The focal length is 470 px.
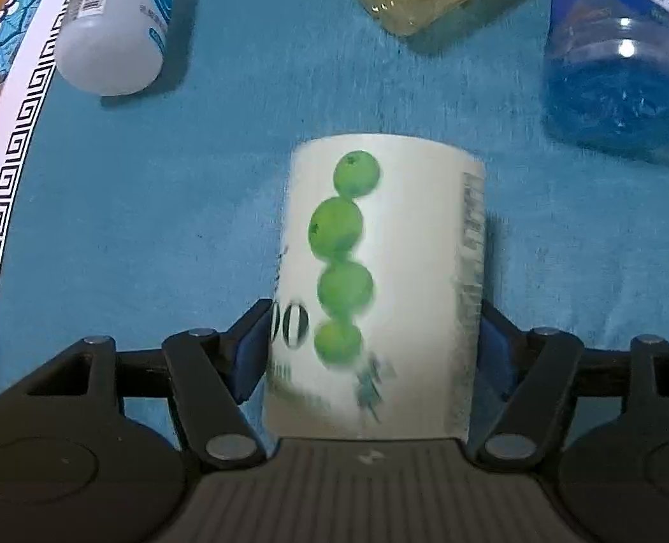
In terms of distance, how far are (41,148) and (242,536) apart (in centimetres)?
28.1

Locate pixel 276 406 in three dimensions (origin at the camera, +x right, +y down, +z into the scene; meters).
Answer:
(-0.014, 0.033, 0.113)

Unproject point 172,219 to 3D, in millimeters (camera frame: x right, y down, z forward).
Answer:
(-75, -22, 211)

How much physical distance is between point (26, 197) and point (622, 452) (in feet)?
0.99

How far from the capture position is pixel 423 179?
4.26 inches

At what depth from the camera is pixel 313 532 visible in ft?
0.15

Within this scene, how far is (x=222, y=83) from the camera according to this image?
0.22 metres

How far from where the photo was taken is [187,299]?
0.20 metres

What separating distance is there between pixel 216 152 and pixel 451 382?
0.15 m

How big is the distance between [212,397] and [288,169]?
141 millimetres

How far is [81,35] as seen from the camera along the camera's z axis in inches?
7.13

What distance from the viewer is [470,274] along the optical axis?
112 millimetres

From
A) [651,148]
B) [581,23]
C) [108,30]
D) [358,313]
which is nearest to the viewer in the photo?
[358,313]

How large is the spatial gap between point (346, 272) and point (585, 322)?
10.6 cm

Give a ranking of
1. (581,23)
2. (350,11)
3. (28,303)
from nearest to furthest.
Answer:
1. (581,23)
2. (350,11)
3. (28,303)

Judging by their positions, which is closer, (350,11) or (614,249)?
(614,249)

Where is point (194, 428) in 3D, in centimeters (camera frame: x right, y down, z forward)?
(-2.1, 2.4, 6.6)

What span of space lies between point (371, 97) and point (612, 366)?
0.506 feet

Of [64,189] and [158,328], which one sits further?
[64,189]

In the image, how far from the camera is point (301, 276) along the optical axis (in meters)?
0.11

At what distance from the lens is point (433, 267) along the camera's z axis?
0.11 m

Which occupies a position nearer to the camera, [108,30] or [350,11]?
[108,30]

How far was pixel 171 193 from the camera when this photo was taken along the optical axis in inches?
8.41
